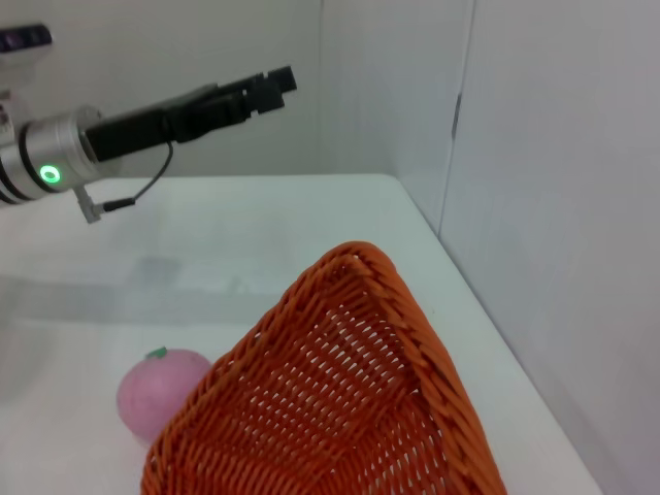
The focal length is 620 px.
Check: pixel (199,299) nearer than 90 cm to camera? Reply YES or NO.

YES.

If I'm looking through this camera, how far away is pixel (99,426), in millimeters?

499 mm, roughly.

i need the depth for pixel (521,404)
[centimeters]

I'd say 53 cm.

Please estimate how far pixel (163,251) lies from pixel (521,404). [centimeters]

Just about 43 cm.

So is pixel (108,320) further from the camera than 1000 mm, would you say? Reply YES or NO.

NO.

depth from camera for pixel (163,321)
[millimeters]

Roughly 615 mm from the viewpoint.

